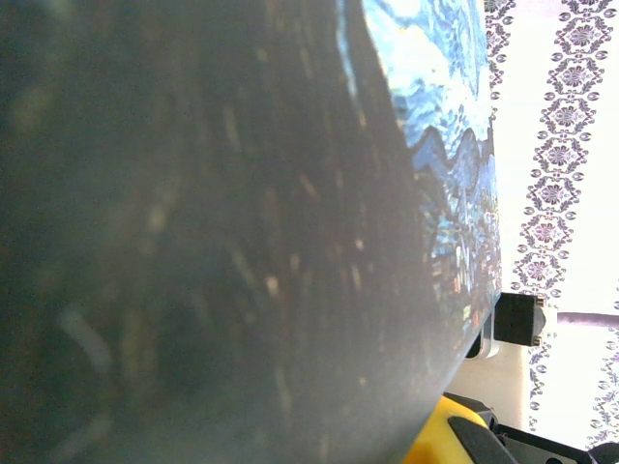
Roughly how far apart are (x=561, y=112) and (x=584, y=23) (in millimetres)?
132

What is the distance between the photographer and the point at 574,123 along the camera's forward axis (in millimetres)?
567

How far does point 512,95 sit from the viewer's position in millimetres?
600

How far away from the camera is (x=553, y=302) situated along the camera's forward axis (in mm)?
574

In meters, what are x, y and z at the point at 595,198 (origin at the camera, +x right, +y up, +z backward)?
(0.432, 0.054, -0.556)

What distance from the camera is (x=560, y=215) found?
573 millimetres

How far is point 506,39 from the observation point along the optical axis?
0.604m

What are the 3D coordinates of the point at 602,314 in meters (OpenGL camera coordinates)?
(0.438, -0.116, -0.551)

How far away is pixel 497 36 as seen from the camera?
609 mm

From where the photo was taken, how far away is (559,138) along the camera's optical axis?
1.885 feet

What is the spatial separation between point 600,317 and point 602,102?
315 millimetres

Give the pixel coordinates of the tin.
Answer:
(426, 117)

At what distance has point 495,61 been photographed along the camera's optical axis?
0.610m

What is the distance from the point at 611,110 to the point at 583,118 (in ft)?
0.112

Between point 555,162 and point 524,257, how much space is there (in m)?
0.152
